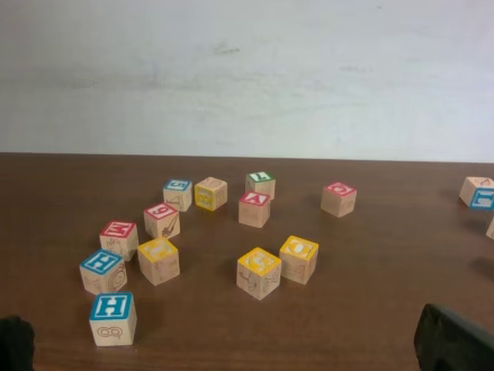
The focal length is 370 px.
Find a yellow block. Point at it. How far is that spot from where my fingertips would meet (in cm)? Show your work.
Where the fingertips would meet: at (210, 333), depth ≈ 9.5 cm
Yellow block: at (259, 259), depth ≈ 33.8 cm
Ahead = object depth - fingertip depth = 33.8 - 9.5 = 24.3 cm
Right of the fingertips ≈ 4.3 cm
Down from the fingertips ≈ 1.8 cm
Straight-line distance = √(ahead² + right² + down²) = √(24.3² + 4.3² + 1.8²) = 24.7 cm
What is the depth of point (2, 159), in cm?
63.3
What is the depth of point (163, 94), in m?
0.590
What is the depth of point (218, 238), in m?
0.422
